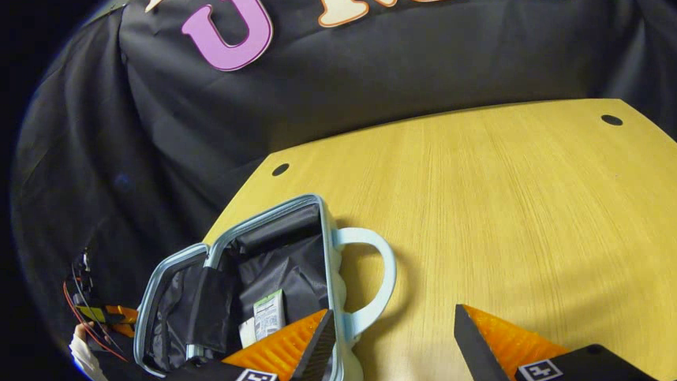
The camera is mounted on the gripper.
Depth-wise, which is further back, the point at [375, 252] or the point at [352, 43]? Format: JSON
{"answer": "point at [352, 43]"}
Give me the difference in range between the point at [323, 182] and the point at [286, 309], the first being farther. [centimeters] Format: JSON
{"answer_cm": 22.7}
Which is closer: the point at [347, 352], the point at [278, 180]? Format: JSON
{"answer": "point at [347, 352]"}
